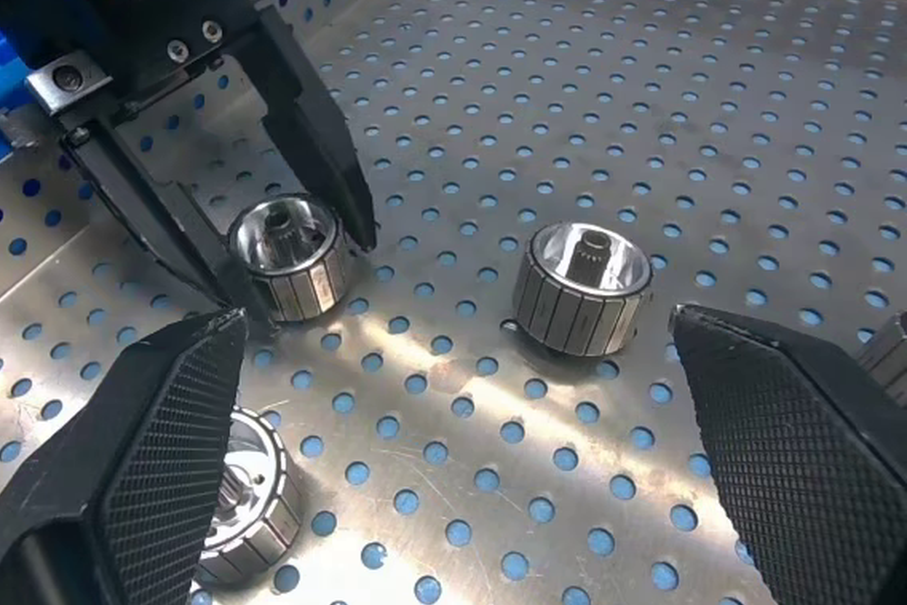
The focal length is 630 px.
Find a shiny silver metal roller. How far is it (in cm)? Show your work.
Location: (582, 289)
Edge pixels: (565, 351), (600, 228)
Size in the image = √((600 - 565)² + (351 - 228)²) = 128 px
Physical size ≈ 4.0 cm
Depth = focal length × physical size / size in the image = 630 × 4.0 / 128 = 19.7 cm
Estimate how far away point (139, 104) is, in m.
0.176
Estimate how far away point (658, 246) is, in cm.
23.2
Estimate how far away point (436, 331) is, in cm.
21.2
